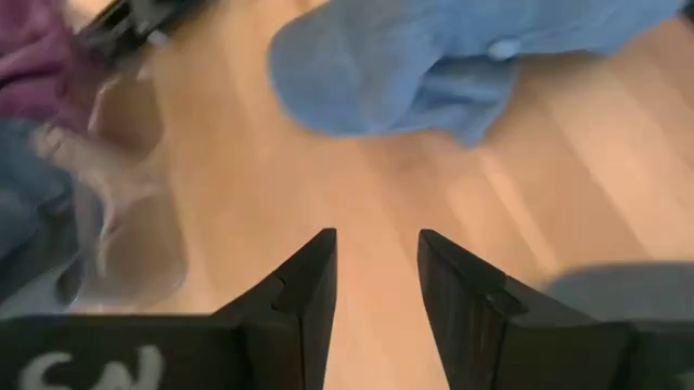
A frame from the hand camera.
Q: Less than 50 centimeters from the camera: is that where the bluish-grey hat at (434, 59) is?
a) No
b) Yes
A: b)
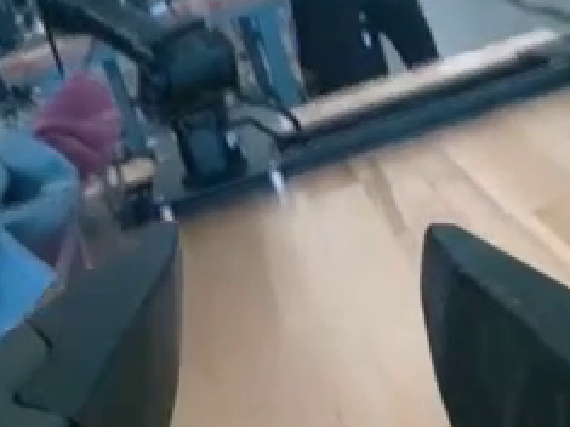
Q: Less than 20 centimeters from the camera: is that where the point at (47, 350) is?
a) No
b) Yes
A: b)
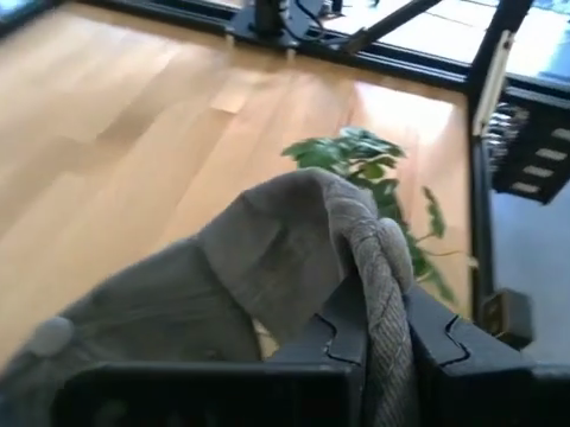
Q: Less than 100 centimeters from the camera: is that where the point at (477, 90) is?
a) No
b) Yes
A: b)
